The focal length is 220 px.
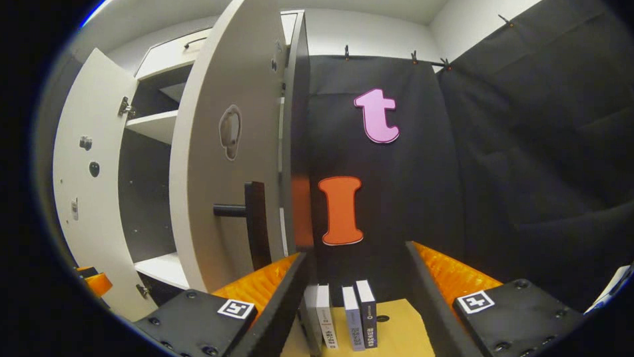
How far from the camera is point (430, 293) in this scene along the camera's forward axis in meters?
0.08

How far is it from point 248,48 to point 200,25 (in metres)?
0.47

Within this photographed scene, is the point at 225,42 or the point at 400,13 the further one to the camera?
the point at 400,13

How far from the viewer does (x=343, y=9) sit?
4.145ft

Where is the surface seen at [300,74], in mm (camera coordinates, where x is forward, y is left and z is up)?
(453, 49, 277)

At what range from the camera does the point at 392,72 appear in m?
0.84

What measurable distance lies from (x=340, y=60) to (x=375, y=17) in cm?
106.1

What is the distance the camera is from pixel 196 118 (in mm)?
117

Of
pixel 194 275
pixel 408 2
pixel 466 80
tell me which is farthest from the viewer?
pixel 408 2

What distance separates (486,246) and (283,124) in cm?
84.4

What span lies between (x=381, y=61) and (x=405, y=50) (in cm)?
67.2

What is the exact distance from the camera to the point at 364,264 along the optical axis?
2.594 feet

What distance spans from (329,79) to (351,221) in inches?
27.39

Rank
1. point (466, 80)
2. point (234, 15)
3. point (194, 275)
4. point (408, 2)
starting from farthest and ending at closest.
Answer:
1. point (408, 2)
2. point (466, 80)
3. point (234, 15)
4. point (194, 275)

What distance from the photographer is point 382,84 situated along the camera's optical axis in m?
0.84

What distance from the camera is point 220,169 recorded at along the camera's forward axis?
0.16m

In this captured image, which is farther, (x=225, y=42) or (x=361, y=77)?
(x=361, y=77)

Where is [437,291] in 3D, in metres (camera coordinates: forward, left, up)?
(0.076, -0.053, -0.063)

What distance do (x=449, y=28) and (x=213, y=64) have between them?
5.934ft

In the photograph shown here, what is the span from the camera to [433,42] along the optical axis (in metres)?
1.21

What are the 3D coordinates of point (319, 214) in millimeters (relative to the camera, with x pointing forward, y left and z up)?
(820, -9, -158)

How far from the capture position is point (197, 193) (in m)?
0.12

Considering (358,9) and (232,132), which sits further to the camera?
(358,9)
